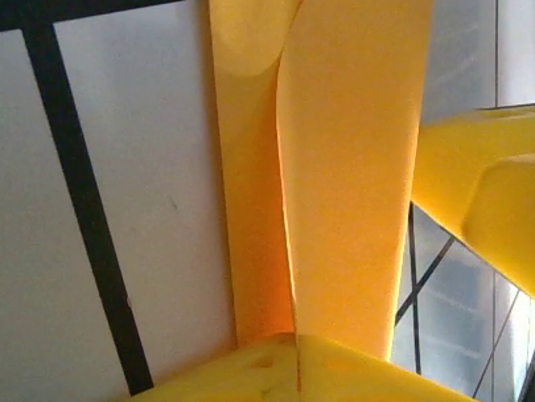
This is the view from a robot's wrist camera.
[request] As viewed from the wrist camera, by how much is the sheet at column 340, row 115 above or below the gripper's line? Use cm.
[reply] Up: 3.9 centimeters.
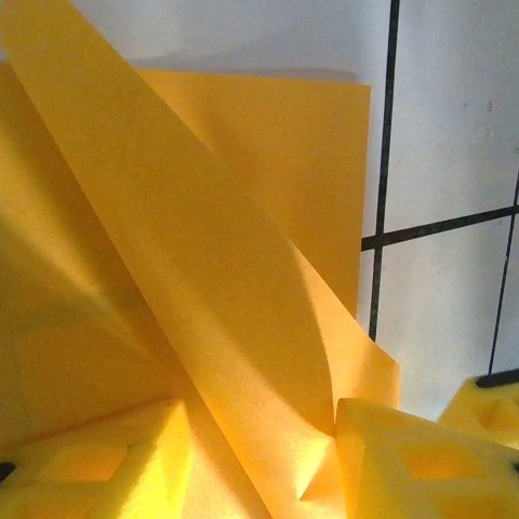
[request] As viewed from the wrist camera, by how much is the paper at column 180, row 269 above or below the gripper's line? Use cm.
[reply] Up: 4.0 centimeters.
